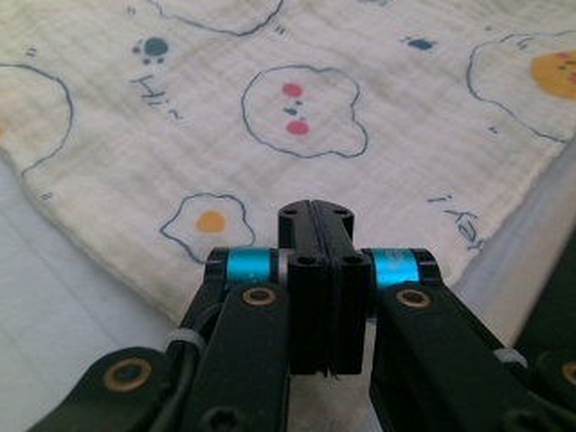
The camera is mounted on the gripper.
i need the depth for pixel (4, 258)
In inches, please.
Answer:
It's roughly 4.6 inches from the lens.
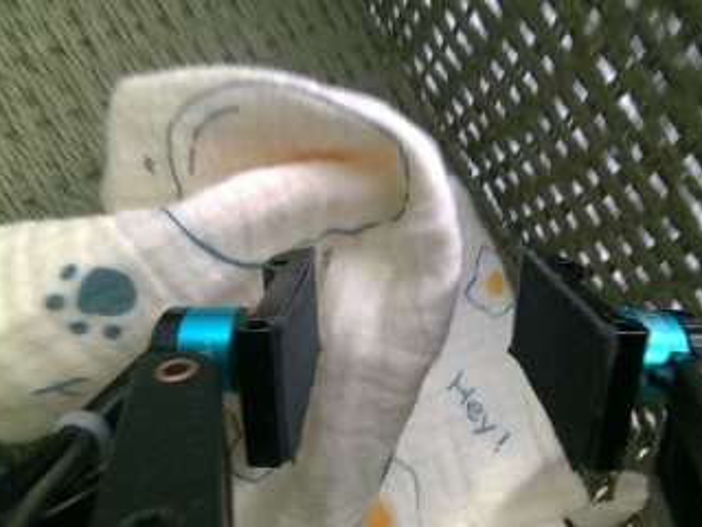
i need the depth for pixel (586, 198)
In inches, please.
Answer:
It's roughly 6.6 inches from the lens.
